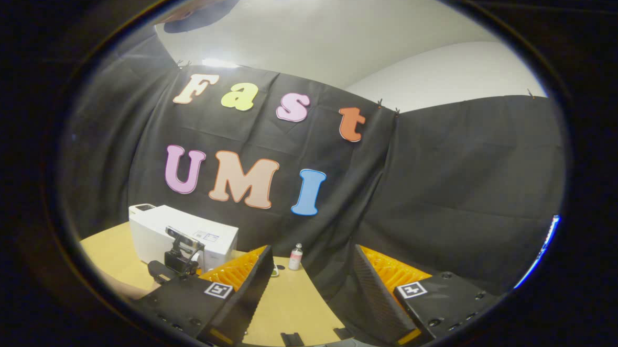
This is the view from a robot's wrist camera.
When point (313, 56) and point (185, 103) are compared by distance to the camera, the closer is point (185, 103).
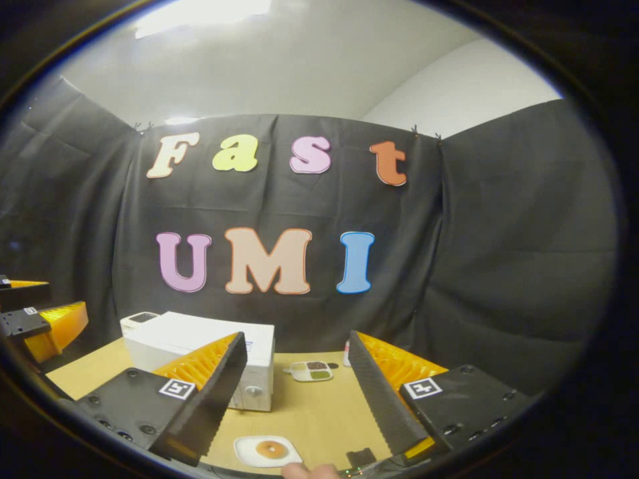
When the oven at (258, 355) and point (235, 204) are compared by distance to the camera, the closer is the oven at (258, 355).
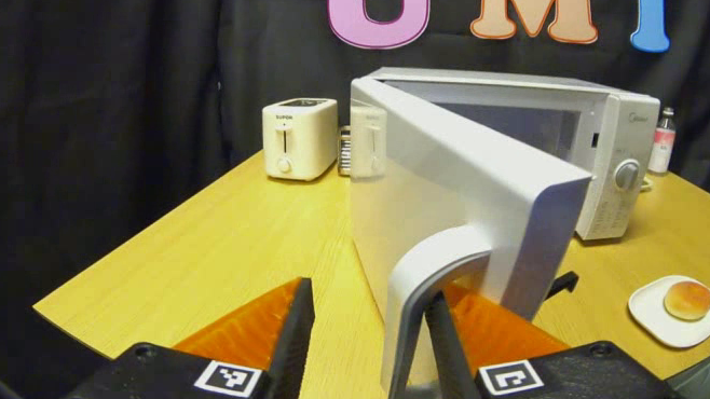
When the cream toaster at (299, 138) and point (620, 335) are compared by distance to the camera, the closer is point (620, 335).
